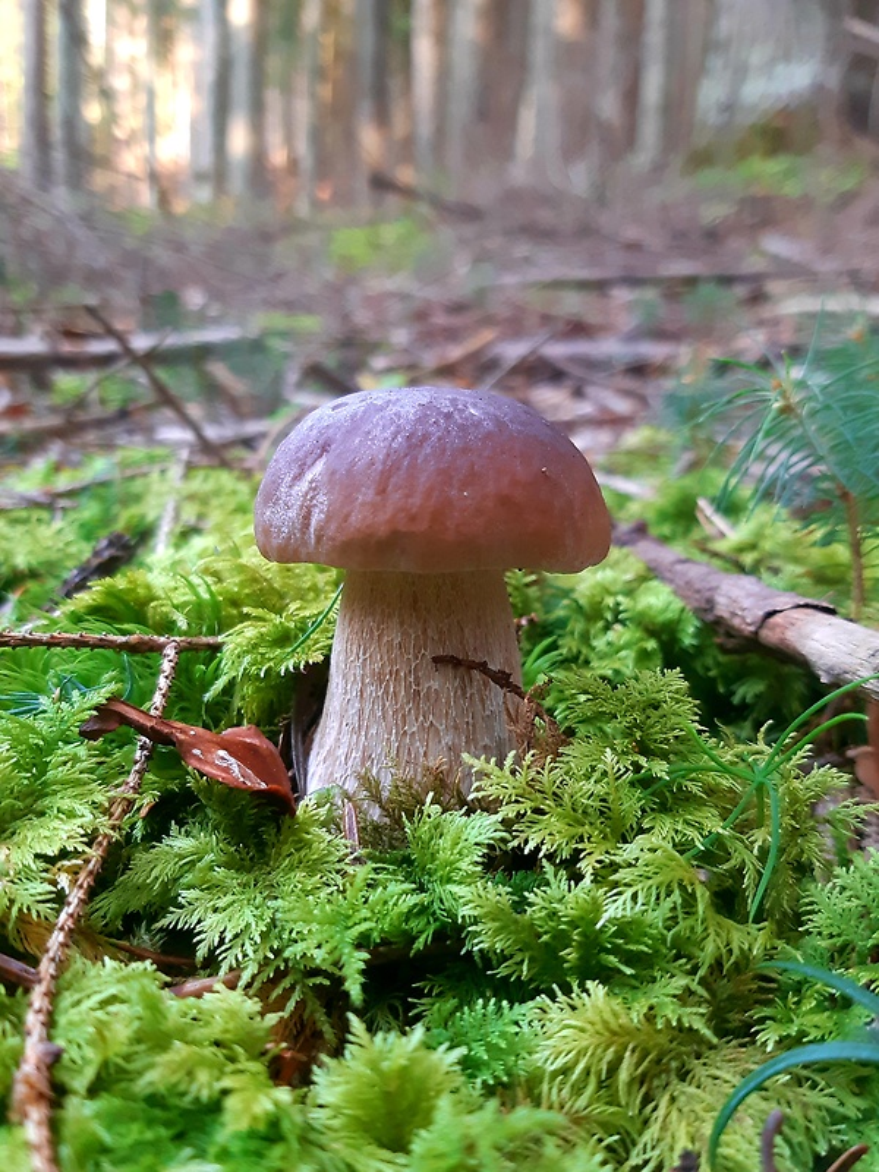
**Question:** the camera and the brown dried leaf at (205, 749) more than 12 cm apart? Answer yes or no.
**Answer:** Yes.

**Question:** Looking at this photo, what's the depth of the mushroom stem at (408, 679), in centimetres? No need to be exact.
**Answer:** 26

**Question:** Can you tell me whether pixel (616, 812) or the dead wood stick at (160, 387) is closer to the camera?
**Answer:** pixel (616, 812)

**Question:** What's the depth of pixel (736, 999) in this frame, in centimetres? No need to be exact.
**Answer:** 21

